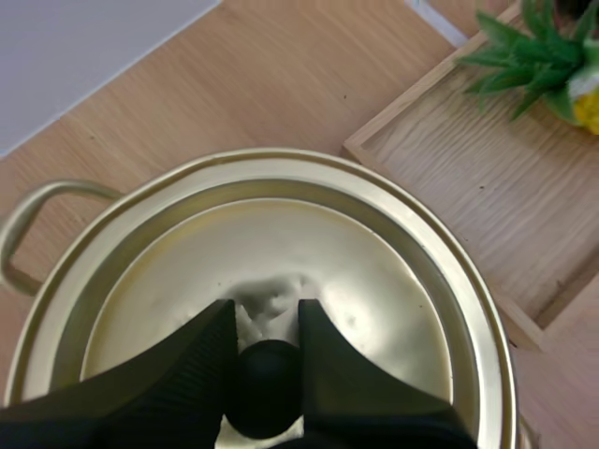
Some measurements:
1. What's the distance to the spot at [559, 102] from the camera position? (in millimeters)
Estimated at 204 millimeters.
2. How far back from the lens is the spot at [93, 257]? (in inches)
The spot at [93, 257] sits about 5.4 inches away.
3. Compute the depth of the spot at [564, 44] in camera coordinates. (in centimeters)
19.4 centimeters or so.
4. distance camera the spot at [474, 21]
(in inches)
Estimated at 10.4 inches.
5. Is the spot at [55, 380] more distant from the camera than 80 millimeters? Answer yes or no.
yes
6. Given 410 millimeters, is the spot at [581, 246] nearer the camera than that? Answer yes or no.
yes
